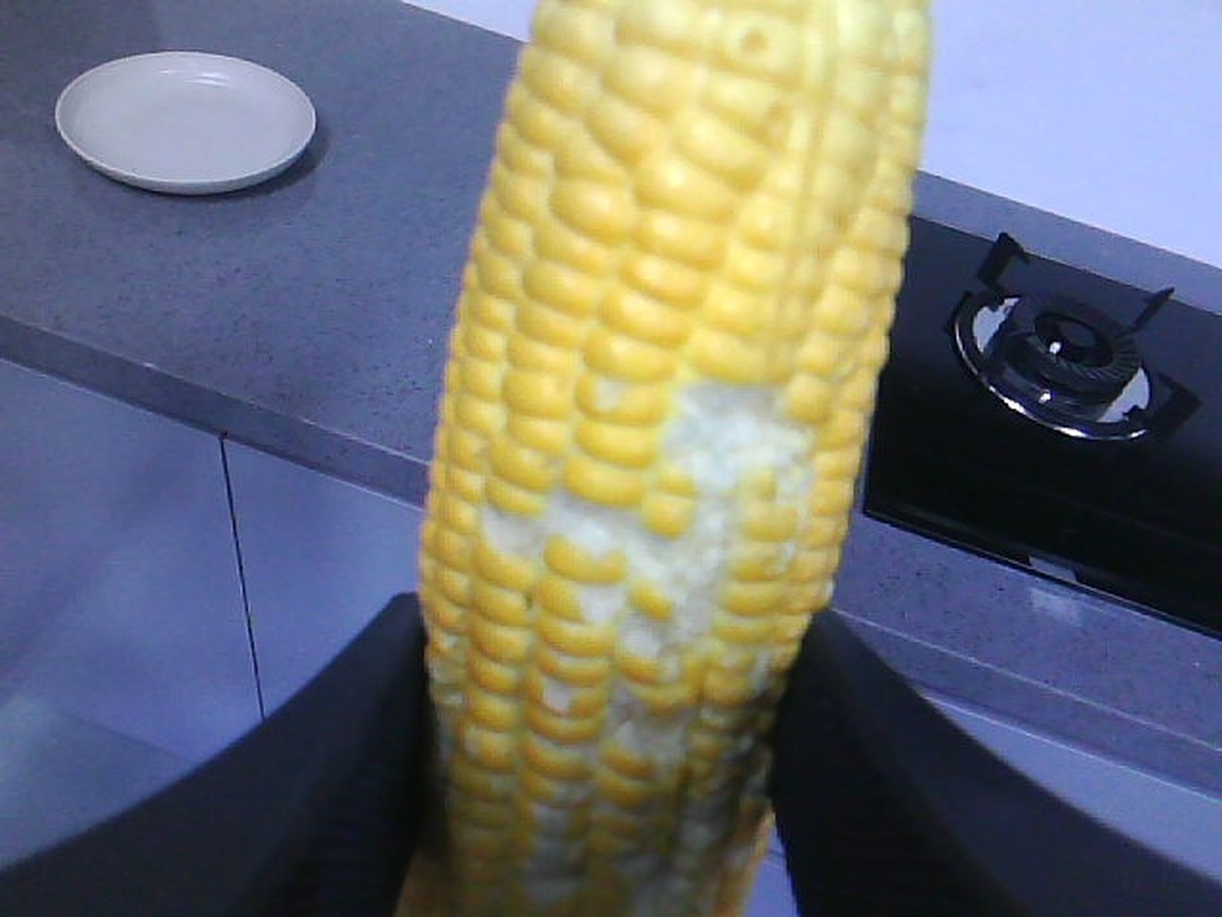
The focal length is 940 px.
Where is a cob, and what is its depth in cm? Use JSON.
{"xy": [680, 281], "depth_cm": 8.3}
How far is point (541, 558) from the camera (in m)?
0.091
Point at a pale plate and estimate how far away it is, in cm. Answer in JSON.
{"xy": [180, 123], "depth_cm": 76.7}
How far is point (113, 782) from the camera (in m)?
1.143
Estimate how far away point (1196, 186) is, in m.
0.910
